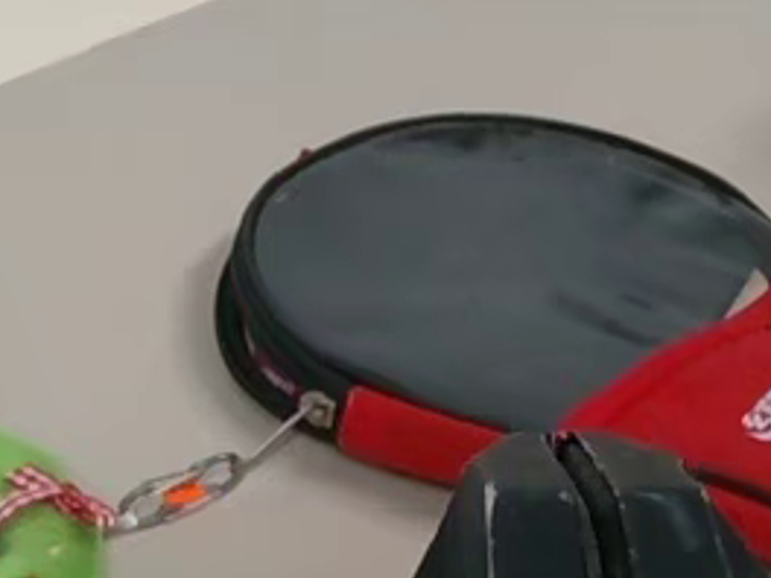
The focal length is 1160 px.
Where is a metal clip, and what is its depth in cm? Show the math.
Location: (156, 500)
Edges: (109, 529), (330, 410)
Apparent span = sqrt((330 - 109)^2 + (529 - 410)^2) = 251 px
Physical span ≈ 6.4 cm
Depth = focal length * physical span / apparent span = 1160 * 6.4 / 251 = 29.6 cm
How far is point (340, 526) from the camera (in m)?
0.293
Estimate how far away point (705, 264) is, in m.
0.358
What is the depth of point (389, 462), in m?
0.304
